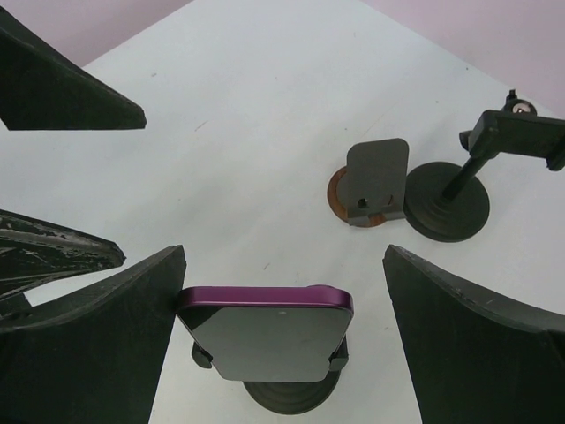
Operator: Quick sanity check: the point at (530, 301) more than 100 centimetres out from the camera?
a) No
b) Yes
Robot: a
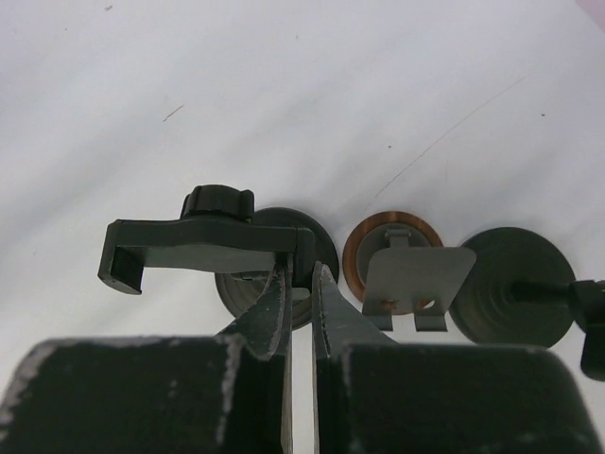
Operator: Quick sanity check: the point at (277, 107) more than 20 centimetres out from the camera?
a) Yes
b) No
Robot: a
